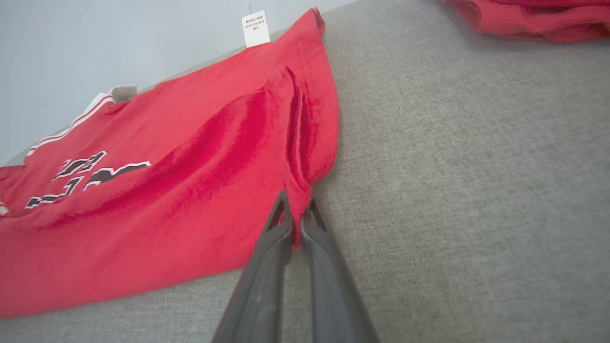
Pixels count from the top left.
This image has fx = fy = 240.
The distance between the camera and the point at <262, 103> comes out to 13.3 centimeters.
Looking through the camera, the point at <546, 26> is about 10.6 centimeters away.
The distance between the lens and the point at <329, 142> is 11.2 centimeters.
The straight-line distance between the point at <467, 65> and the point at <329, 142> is 8.8 centimeters.
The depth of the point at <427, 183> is 9.5 centimeters.
